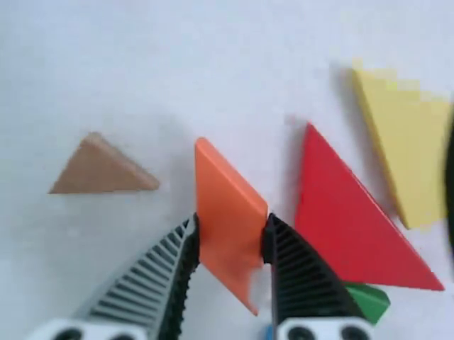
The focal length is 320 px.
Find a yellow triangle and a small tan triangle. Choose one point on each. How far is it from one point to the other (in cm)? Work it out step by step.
Yellow triangle: pixel (408, 149), depth ~ 12.2 cm
Small tan triangle: pixel (99, 171), depth ~ 13.9 cm
Difference in the image plane ~ 12.3 cm
Depth difference = 13.9 - 12.2 = 1.7 cm
Distance = sqrt(difference in the image plane**2 + depth difference**2) = sqrt(12.3**2 + 1.7**2) = 12.4 cm
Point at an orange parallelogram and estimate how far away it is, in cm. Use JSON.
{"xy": [228, 212], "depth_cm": 12.8}
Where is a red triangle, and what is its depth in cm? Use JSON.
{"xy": [348, 219], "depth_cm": 13.4}
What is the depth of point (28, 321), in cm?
18.8
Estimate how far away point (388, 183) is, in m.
0.14
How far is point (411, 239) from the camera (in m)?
0.15
